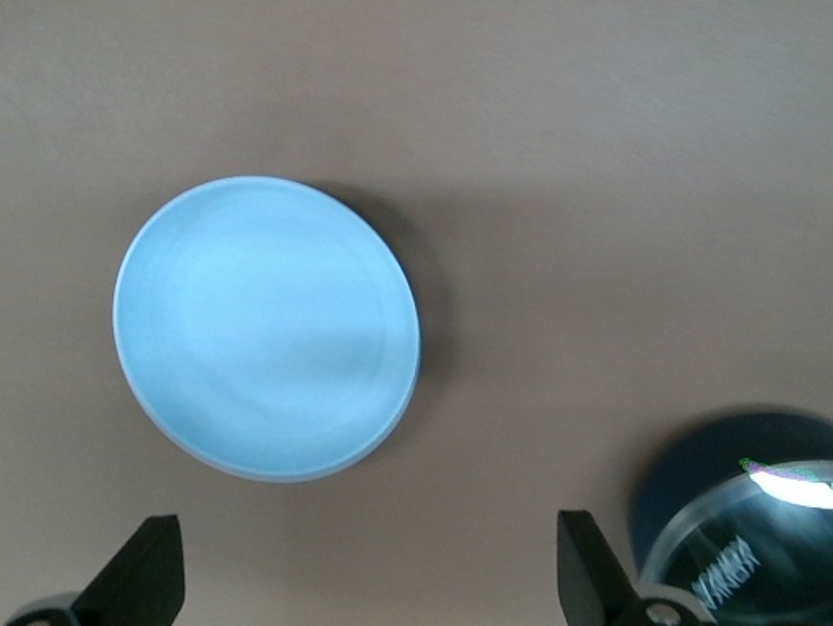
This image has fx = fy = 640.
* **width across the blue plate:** 20 cm
